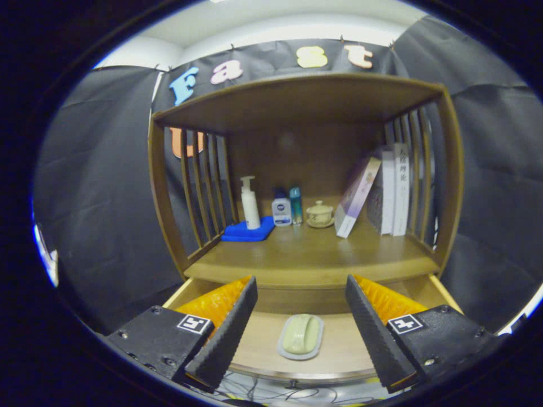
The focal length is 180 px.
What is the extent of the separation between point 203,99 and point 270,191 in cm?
41.5

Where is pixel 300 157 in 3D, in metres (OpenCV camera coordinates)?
(0.088, -0.171, 0.564)

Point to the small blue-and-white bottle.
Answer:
[281,210]

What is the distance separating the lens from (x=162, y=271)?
1.033 m

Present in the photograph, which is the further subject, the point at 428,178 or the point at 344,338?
the point at 428,178

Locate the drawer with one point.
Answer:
[331, 362]

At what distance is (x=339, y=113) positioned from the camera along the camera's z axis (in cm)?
39.5

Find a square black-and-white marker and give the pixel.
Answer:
(194, 324)

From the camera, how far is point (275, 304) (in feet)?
1.185

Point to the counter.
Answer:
(309, 257)

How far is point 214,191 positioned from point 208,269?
0.284 meters

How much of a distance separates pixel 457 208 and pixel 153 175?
0.549 metres

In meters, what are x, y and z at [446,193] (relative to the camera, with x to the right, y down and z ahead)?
(0.292, -0.022, 0.199)

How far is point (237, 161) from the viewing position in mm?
617

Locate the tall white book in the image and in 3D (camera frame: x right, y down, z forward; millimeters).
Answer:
[401,189], at (308, -41, 355)

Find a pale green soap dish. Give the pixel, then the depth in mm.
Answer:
(301, 337), 246 mm

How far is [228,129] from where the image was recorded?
502mm

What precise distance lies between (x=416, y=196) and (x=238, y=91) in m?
0.450

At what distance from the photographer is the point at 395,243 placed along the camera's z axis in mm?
347

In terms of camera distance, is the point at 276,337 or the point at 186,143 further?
the point at 186,143

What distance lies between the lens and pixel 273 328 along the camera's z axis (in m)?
0.283

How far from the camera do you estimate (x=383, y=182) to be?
0.375 m

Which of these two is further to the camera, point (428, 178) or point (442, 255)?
point (428, 178)
